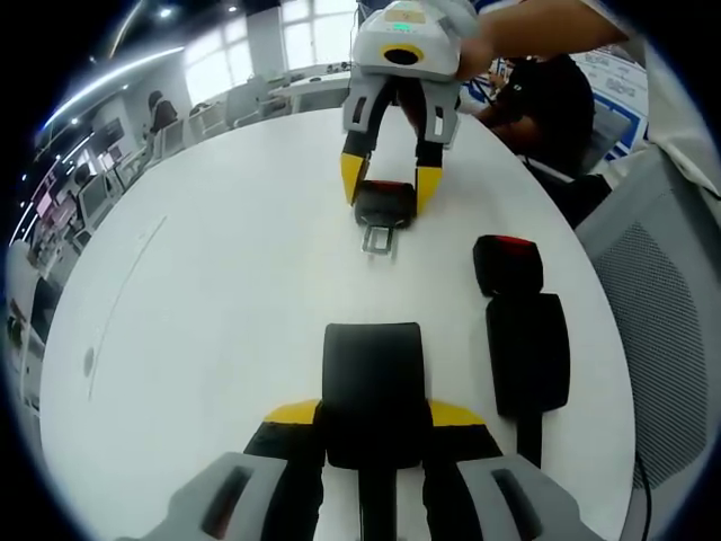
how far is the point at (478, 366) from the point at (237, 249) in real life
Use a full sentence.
Measured point to point, the point at (237, 249) and the point at (478, 366) are 222 mm apart.

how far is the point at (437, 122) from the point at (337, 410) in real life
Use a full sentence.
Measured point to point, the point at (337, 410) and the point at (437, 122) are 217 mm apart.

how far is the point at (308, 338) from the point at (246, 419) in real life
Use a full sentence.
Measured point to point, the point at (246, 419) and the point at (308, 338) are 69 mm apart.

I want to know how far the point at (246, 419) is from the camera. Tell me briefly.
The camera depth at the point at (246, 419) is 118 mm.

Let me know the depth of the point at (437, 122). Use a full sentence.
The estimated depth of the point at (437, 122) from the camera is 162 mm.

